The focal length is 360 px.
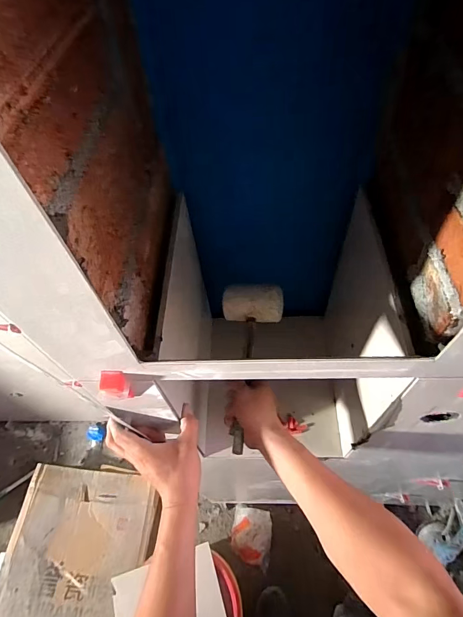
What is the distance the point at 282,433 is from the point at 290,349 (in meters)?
0.40

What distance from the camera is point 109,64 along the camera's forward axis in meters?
0.31

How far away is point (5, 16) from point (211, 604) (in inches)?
47.06

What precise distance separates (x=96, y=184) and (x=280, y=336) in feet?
2.14

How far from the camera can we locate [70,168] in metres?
0.24

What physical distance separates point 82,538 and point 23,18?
5.045ft

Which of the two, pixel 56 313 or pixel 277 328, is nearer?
pixel 56 313

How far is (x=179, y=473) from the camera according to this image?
0.46 meters

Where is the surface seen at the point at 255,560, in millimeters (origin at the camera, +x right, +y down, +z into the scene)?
(83, 871, 1240)

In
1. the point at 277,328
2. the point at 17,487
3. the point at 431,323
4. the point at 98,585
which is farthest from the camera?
the point at 17,487

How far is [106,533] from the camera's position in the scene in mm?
1309

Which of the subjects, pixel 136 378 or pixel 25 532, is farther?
pixel 25 532

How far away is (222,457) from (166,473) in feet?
3.35

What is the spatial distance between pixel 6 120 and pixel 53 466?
1518mm

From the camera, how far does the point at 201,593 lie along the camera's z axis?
0.95 metres

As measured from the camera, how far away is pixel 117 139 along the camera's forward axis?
326 mm

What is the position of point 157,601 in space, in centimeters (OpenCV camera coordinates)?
(-8.4, 33.2, 40.8)

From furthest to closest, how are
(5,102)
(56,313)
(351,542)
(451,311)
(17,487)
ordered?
(17,487) > (351,542) > (451,311) > (56,313) > (5,102)

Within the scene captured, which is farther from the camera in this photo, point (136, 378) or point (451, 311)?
point (136, 378)

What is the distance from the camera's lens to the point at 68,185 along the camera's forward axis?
24.3 cm

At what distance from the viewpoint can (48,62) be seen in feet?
0.73

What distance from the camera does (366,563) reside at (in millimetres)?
403

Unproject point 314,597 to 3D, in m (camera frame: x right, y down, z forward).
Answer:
(0.252, 0.885, 1.100)
